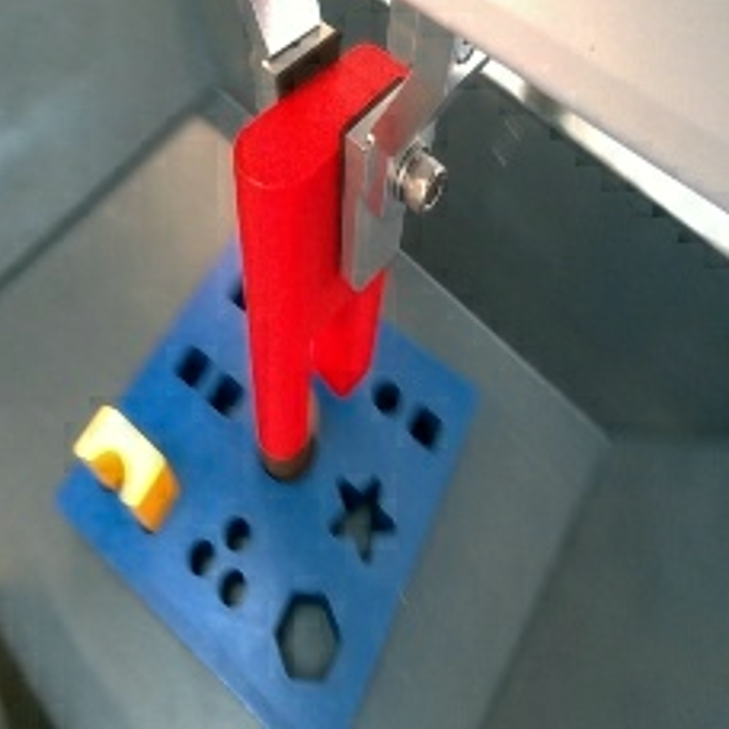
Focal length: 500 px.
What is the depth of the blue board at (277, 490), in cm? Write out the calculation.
Actual span ≈ 22.9 cm
Edge pixels: (128, 387), (407, 579)
Apparent span = √((407 − 128)² + (579 − 387)²) = 339 px
Distance = focal length × actual span / apparent span = 500 × 22.9 / 339 = 33.8 cm
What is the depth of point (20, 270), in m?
0.48
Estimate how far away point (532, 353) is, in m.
0.45
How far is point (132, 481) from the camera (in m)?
0.30
